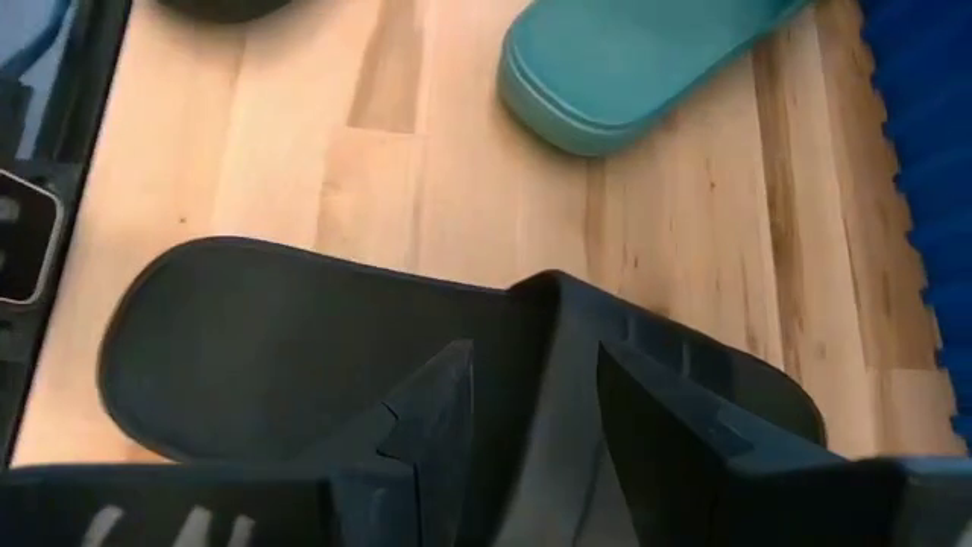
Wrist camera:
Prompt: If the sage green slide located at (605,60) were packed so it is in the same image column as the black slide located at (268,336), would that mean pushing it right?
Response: No

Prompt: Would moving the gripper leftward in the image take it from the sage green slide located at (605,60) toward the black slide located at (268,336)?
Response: Yes

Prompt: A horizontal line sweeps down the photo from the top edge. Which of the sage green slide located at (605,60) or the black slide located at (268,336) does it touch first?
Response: The sage green slide

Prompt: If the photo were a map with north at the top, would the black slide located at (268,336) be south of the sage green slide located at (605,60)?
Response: Yes

